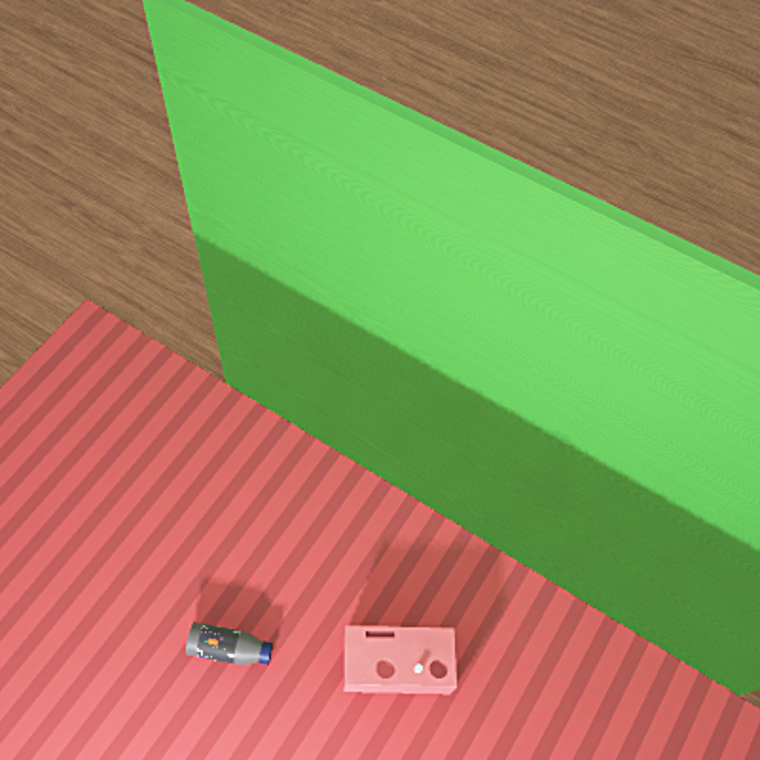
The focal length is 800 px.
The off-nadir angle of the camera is 30 degrees.
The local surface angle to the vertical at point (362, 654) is 90 degrees.
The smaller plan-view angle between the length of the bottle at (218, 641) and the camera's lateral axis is 9 degrees.
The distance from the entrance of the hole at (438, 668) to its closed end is 1.9 cm.
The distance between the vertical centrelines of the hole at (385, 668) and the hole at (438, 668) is 6.9 cm.
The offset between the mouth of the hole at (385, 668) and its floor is 1.1 cm.
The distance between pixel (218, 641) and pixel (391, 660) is 23.3 cm.
